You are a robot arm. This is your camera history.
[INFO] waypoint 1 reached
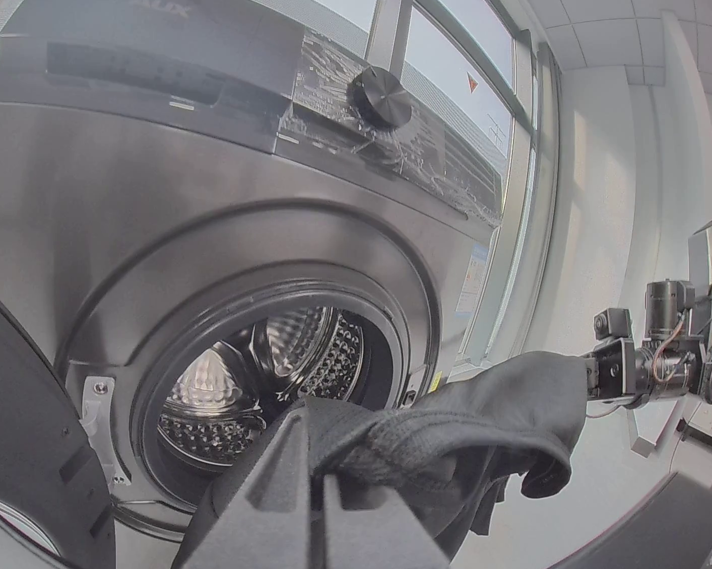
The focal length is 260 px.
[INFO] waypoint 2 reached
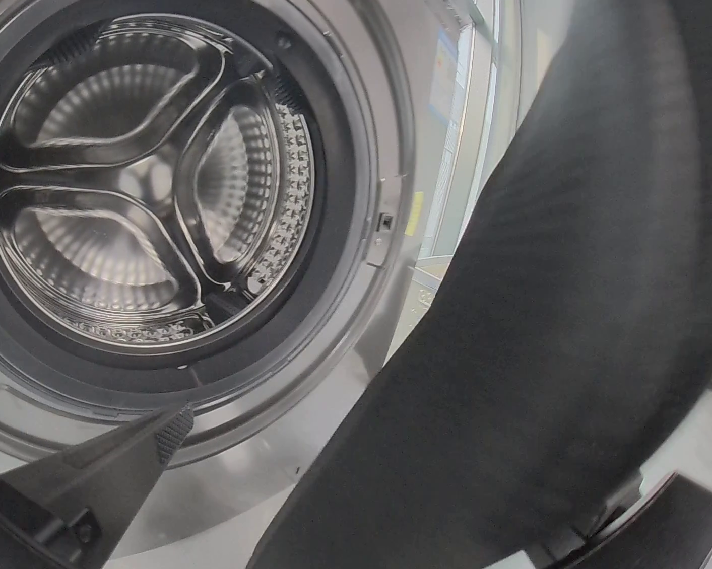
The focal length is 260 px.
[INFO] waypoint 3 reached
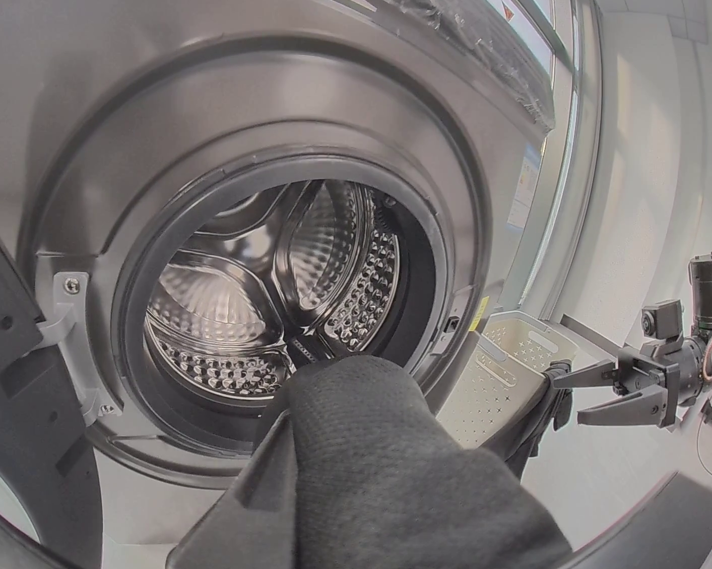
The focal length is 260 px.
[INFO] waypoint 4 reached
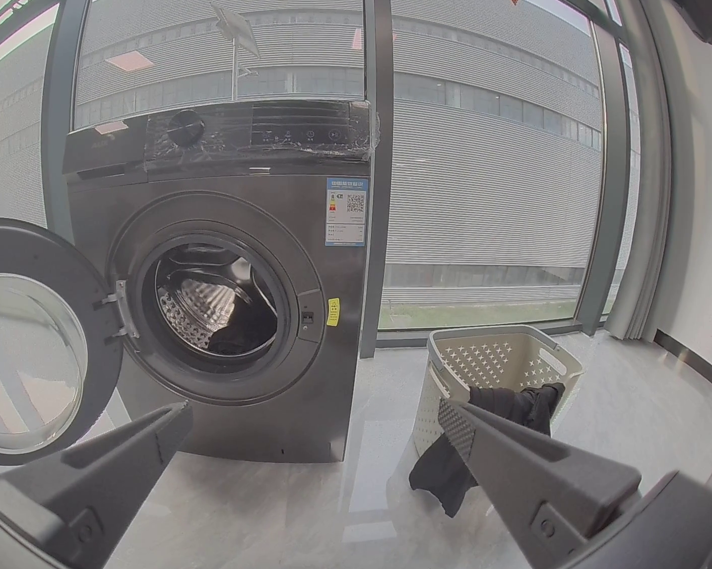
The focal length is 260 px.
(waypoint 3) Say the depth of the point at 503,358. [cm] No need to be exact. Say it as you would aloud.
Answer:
fifty-six centimetres
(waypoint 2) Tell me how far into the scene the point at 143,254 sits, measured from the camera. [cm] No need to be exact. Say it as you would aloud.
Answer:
thirty-three centimetres
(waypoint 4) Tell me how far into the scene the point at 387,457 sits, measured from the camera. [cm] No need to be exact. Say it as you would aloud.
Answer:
sixty-nine centimetres
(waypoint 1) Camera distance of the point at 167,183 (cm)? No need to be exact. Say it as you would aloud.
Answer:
thirteen centimetres
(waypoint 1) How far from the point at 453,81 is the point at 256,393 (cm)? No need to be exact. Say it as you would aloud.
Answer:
one hundred seventy-four centimetres
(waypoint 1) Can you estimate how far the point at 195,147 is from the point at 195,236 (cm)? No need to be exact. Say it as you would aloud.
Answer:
six centimetres
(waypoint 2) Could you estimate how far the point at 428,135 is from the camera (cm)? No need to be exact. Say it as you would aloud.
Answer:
twenty-eight centimetres
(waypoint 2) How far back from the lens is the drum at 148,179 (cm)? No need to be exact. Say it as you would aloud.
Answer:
thirty centimetres
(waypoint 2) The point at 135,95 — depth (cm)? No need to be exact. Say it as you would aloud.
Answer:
twenty-three centimetres
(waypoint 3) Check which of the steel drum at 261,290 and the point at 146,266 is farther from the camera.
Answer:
the steel drum at 261,290
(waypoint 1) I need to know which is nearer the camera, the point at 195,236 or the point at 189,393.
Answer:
the point at 195,236
